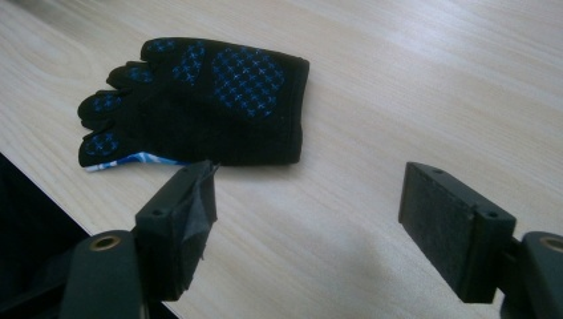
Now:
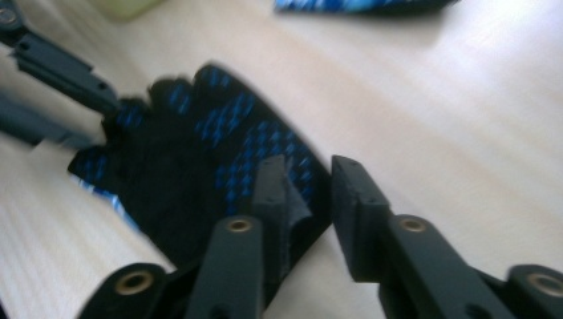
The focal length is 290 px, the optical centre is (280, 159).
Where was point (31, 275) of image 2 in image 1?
[69, 182]
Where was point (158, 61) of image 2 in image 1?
[146, 22]
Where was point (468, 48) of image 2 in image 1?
out of view
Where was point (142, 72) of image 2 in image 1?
[136, 31]
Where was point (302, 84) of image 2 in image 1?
[269, 21]
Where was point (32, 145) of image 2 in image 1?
moved
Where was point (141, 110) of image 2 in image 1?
moved
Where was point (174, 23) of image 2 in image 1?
out of view
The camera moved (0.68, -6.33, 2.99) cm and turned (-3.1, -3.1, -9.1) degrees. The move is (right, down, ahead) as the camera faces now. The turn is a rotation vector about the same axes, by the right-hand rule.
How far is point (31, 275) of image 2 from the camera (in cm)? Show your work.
In image 1: (69, 182)
Lens distortion: small
Corrected for the turn = (69, 182) rotated by (3.1, 3.1, 9.1) degrees = (92, 135)
Parallax in y = 135 - 275 = -140 px
Pixels from centre = 135 - 159 = -24 px
Depth = (focal length · move down - pixels from centre · move ahead) / parallax = (290 · (-6.33) - (-24) · 2.99) / (-140) = (-1835.7 - (-71.76)) / (-140) = -1763.94 / (-140) = 12.6 cm
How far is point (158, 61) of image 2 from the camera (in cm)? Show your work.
In image 1: (146, 22)
Lens distortion: small
Corrected for the turn = (146, 22) rotated by (3.1, 3.1, 9.1) degrees = (185, -13)
Parallax in y = -13 - 61 = -74 px
Pixels from centre = -13 - 159 = -172 px
Depth = (focal length · move down - pixels from centre · move ahead) / parallax = (290 · (-6.33) - (-172) · 2.99) / (-74) = (-1835.7 - (-514.28)) / (-74) = -1321.42 / (-74) = 17.9 cm
